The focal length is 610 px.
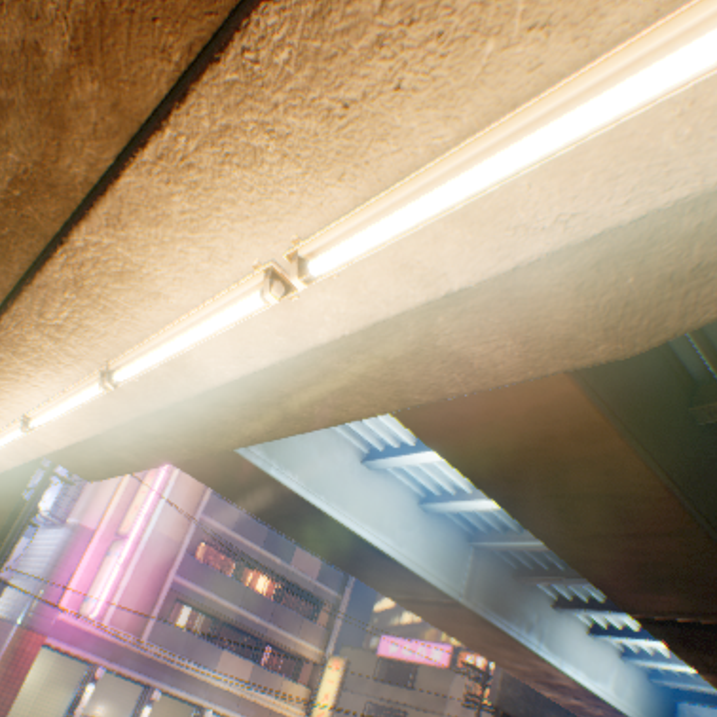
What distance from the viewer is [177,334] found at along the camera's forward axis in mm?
4177

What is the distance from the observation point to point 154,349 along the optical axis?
14.6 ft

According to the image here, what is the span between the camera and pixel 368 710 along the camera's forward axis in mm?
39237

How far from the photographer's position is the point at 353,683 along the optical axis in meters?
40.7

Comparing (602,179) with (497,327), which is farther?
(497,327)

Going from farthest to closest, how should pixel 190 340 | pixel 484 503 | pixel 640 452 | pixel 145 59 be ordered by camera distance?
pixel 484 503 → pixel 640 452 → pixel 190 340 → pixel 145 59

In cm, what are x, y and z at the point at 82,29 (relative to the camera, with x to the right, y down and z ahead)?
(-146, -170, 328)

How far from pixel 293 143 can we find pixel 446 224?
2.47 ft

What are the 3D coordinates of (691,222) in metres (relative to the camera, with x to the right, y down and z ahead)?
(1.67, -0.65, 3.49)

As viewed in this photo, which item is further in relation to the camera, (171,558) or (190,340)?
(171,558)

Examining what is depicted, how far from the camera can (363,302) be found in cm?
341

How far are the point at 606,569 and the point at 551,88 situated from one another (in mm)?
8273

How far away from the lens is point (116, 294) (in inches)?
159

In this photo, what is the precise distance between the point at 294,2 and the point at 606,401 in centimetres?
502

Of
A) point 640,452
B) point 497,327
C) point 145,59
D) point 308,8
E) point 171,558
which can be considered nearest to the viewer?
point 308,8

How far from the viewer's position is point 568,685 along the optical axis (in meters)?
15.4

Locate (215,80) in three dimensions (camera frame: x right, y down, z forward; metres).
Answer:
(-0.60, -1.10, 2.58)

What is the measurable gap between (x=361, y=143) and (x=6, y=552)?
1463cm

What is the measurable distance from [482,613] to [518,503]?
598 centimetres

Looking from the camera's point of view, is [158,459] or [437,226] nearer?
[437,226]

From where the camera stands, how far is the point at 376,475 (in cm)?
1153

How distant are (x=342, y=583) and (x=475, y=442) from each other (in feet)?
92.5

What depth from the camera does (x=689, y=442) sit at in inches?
296
